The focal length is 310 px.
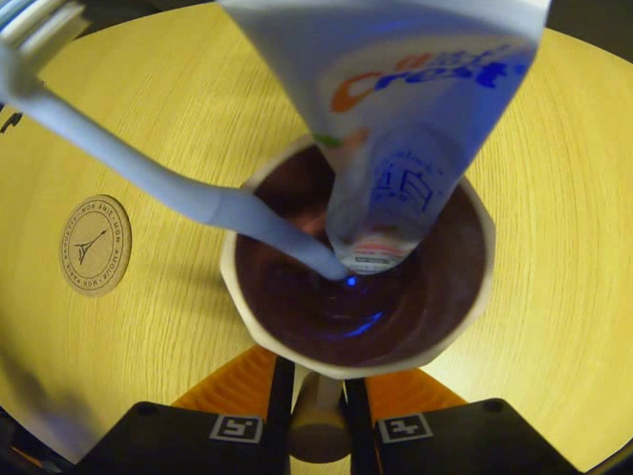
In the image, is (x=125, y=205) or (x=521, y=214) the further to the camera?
(x=125, y=205)

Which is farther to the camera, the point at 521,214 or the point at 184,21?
the point at 184,21

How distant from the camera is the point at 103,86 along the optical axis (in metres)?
0.23

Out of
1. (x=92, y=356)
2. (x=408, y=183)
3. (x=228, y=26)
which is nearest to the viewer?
(x=408, y=183)

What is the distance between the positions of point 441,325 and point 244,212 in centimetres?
6.9

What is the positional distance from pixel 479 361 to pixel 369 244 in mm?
134

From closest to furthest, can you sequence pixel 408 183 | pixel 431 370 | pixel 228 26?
pixel 408 183
pixel 431 370
pixel 228 26

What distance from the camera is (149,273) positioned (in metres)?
0.19

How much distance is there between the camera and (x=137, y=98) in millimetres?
223

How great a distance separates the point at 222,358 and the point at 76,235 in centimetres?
17.2

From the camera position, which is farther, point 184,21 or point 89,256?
point 184,21

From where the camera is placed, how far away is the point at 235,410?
0.265 feet

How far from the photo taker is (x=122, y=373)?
0.18 m

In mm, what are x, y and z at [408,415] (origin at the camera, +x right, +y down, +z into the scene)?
(27, 61, 74)

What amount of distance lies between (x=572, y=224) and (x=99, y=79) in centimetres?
47.6

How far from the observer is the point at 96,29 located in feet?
0.85

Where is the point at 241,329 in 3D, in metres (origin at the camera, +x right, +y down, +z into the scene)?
(-0.046, 0.066, 0.181)

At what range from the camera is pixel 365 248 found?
106 mm

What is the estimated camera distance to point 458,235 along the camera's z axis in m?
0.09

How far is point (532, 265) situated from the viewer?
16.3cm

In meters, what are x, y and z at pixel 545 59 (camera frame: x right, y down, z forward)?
(0.221, -0.181, 0.181)

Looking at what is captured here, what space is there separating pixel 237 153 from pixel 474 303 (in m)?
0.18

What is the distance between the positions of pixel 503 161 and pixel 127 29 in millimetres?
456
